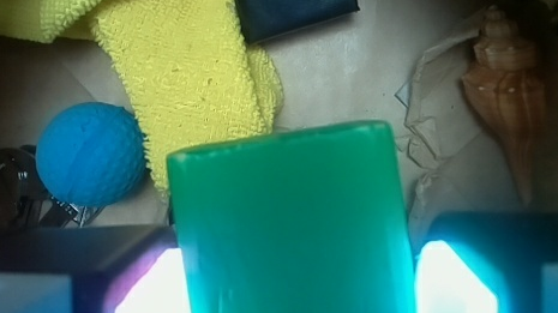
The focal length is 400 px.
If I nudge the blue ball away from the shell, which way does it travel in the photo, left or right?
left
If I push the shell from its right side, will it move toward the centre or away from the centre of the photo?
toward the centre
